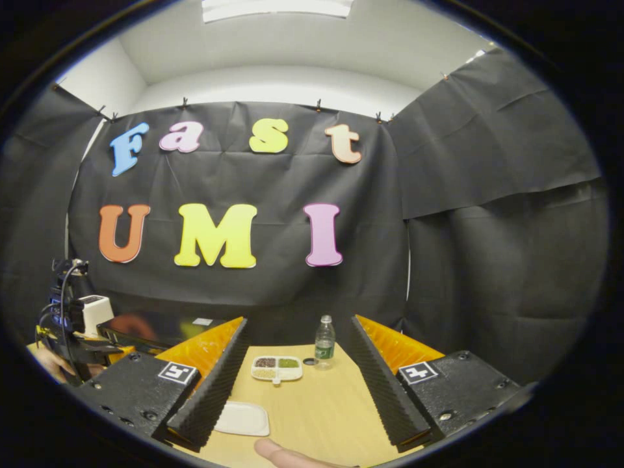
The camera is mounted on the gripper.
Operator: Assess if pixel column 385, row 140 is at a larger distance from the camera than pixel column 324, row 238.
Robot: yes
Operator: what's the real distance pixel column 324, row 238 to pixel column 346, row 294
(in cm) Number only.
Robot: 31
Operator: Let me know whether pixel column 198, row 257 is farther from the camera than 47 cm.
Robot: yes
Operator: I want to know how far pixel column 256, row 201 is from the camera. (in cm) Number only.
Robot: 90
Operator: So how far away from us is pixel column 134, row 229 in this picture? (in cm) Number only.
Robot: 69
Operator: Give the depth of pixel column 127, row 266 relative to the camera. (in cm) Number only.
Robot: 66
